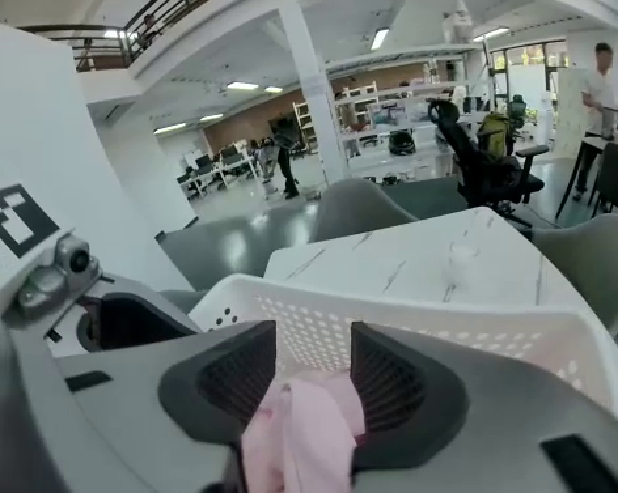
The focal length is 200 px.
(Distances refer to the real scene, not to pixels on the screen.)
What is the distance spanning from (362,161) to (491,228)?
8.843 ft

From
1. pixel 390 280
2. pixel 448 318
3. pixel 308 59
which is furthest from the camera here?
pixel 308 59

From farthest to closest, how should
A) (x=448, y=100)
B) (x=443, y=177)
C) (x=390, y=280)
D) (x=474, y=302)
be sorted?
1. (x=443, y=177)
2. (x=448, y=100)
3. (x=390, y=280)
4. (x=474, y=302)

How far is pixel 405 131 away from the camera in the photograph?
2.19m

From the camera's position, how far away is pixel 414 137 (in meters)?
2.29

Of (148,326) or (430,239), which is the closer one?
(148,326)

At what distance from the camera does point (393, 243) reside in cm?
50.9

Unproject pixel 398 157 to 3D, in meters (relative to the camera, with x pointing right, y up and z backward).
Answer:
(1.265, 1.235, -2.434)

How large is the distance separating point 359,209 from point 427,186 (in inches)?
85.55

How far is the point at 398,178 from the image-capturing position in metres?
2.70

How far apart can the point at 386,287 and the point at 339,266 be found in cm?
13.9

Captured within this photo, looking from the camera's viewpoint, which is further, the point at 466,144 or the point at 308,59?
the point at 308,59

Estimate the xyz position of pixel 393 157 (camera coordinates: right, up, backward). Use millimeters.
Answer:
(1213, 1260, -2496)

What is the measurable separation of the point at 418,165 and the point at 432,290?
290.1 cm

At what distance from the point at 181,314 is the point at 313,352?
0.17 metres

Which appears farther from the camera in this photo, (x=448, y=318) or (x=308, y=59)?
(x=308, y=59)

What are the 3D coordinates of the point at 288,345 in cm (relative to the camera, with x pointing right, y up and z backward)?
(-3.0, -14.5, -27.3)

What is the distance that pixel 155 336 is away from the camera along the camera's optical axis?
141mm

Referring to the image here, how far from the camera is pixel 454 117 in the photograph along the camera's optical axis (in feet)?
2.96

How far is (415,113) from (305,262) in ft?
8.32

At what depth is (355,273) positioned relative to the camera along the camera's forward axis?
474 millimetres

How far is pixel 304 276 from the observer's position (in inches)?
20.58

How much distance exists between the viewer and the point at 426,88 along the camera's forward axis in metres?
1.66
